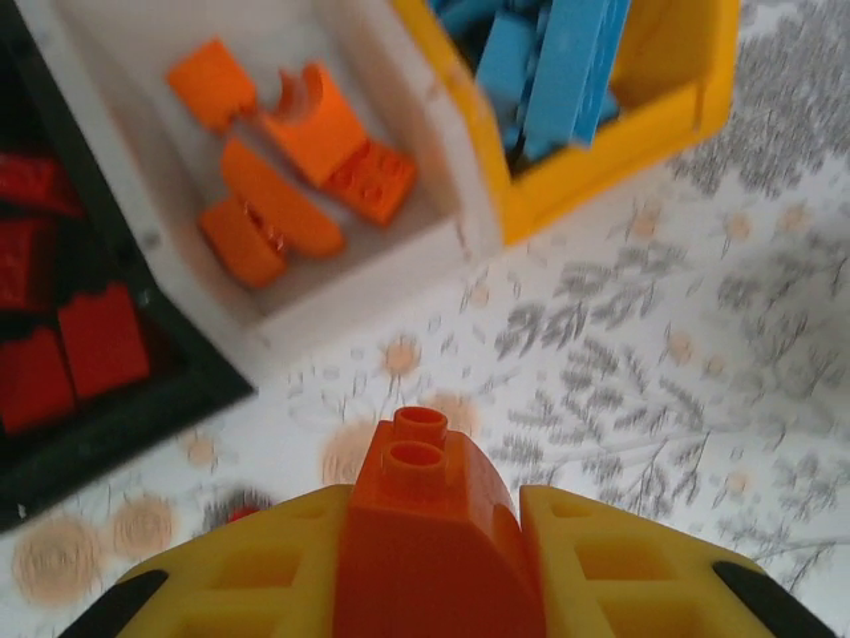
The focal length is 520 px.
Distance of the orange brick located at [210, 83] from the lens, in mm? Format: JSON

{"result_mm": 241}

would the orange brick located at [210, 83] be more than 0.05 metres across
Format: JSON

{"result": false}

